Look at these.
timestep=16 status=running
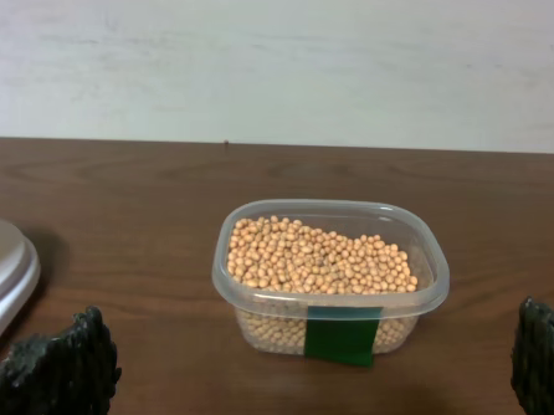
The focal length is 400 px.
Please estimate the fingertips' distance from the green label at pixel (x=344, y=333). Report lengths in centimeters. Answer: 17.8 centimeters
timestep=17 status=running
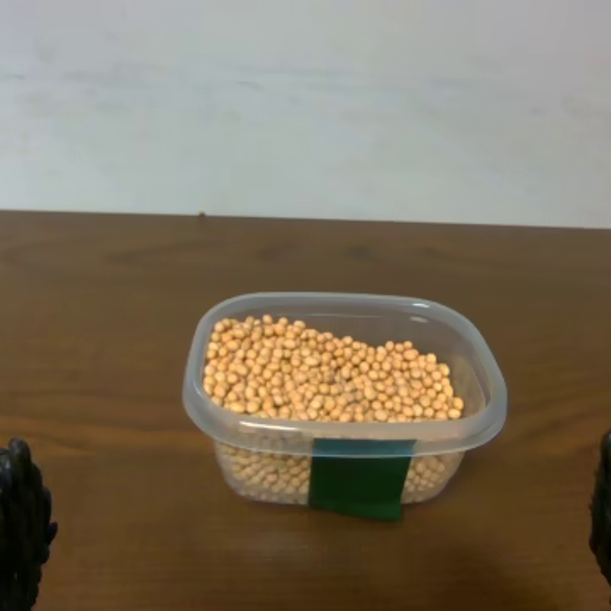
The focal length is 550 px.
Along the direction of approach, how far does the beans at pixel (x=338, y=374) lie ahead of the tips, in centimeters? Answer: 18.8 centimeters
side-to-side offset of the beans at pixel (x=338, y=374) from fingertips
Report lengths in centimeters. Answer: right 1.6 centimeters
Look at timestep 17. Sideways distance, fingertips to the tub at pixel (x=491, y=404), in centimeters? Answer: right 8.5 centimeters
